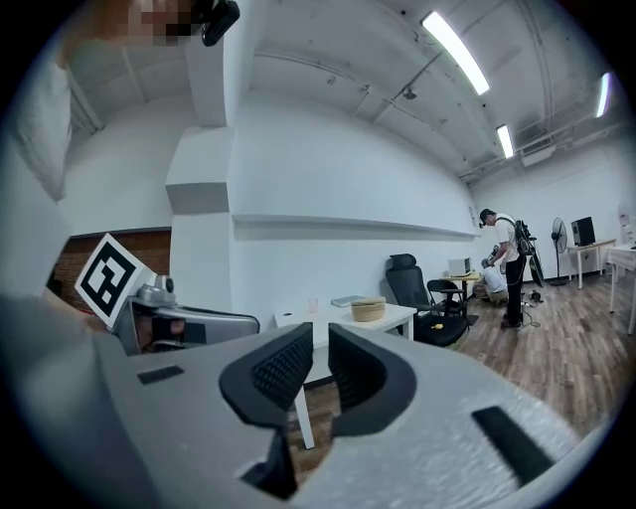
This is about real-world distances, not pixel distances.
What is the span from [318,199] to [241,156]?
0.73 meters

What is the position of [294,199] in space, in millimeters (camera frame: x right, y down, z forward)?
(-192, -387, 1135)

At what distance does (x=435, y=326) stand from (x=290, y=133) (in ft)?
7.44

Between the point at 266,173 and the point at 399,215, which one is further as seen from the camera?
the point at 399,215

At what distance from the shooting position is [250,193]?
101.4 centimetres

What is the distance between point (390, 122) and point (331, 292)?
2718 millimetres

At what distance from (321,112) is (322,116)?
85 mm

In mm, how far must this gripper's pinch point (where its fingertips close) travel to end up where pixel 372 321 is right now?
811

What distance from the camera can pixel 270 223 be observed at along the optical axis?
1199 millimetres

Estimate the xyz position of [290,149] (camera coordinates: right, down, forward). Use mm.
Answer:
(-257, -894, 1198)

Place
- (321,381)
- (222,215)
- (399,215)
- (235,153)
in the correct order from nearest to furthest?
(222,215) < (235,153) < (321,381) < (399,215)

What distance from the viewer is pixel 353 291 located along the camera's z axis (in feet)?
4.52

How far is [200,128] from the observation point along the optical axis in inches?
29.49

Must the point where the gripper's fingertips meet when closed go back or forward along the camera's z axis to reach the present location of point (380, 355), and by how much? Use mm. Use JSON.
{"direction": "back", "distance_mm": 44}

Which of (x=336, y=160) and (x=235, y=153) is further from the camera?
(x=336, y=160)

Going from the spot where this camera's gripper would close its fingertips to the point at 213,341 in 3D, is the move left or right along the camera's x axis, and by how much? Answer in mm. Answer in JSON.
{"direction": "left", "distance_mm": 79}

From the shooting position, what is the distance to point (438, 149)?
2.33 meters

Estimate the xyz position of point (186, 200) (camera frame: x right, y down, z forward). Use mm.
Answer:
(-853, -310, 752)

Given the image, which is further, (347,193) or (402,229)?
(402,229)

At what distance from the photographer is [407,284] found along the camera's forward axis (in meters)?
1.44

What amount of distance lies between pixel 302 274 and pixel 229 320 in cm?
113.5

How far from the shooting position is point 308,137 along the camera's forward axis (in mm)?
1298

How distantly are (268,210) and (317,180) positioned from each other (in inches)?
20.27

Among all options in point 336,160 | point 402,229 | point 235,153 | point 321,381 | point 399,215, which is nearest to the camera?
point 235,153

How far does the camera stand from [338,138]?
4.776 feet

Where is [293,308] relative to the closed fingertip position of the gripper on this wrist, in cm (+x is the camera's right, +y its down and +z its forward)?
(-19.8, 43.3, 104.4)

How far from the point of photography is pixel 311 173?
1235 mm
